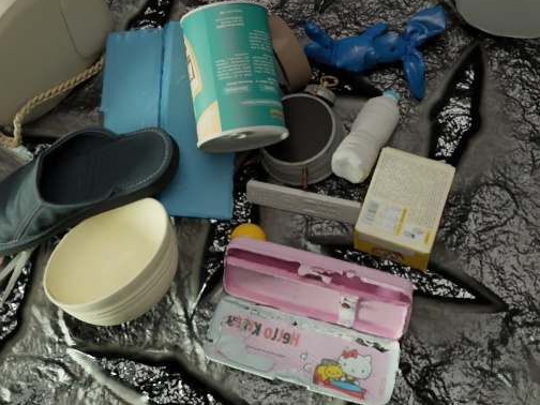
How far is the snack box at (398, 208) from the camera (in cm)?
106.8
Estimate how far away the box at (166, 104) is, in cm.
113.4
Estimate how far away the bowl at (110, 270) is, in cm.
104.5
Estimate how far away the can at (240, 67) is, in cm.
107.9
